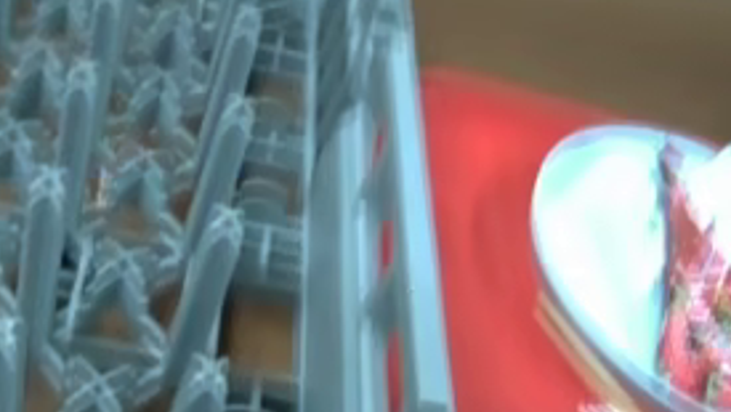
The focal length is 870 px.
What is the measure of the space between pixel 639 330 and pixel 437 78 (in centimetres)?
16.5

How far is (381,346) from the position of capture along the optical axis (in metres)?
0.277

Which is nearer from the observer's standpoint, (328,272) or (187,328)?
(187,328)

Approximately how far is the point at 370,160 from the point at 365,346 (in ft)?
0.277

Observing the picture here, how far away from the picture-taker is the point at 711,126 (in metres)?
0.567

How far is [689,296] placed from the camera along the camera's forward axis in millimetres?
415

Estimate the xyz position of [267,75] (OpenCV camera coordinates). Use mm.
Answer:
(-52, -67, 446)

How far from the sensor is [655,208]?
46.9 cm

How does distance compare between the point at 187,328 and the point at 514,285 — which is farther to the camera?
the point at 514,285

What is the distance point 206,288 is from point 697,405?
22.8 cm

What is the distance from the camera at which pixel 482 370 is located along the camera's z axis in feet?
1.192

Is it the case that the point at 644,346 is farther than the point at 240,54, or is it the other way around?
the point at 644,346

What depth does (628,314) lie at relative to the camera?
1.350 feet

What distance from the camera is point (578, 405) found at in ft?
1.207

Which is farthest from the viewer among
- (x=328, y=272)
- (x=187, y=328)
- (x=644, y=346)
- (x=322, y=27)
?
(x=322, y=27)

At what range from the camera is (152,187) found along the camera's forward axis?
13.26 inches

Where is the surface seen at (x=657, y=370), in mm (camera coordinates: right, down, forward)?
(124, 71, 389)

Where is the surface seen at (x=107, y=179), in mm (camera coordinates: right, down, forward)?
(-109, -11, 354)

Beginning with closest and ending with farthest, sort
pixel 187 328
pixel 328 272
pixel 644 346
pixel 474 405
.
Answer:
pixel 187 328, pixel 328 272, pixel 474 405, pixel 644 346

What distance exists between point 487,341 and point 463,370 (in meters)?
0.022

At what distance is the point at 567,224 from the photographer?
439 millimetres

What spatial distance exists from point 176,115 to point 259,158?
4.2 centimetres

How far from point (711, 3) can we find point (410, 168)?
1.631 ft
